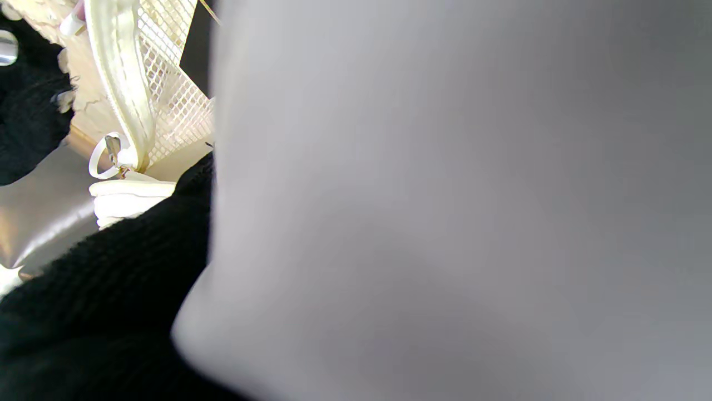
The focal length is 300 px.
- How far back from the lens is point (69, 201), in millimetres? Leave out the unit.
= 485
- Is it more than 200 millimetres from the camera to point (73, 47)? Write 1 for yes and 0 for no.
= 1
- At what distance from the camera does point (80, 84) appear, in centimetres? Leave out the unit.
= 45.5
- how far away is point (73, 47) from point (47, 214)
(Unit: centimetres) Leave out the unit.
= 25.8
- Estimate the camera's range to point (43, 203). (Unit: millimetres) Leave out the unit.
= 471
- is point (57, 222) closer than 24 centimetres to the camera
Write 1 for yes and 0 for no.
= 0
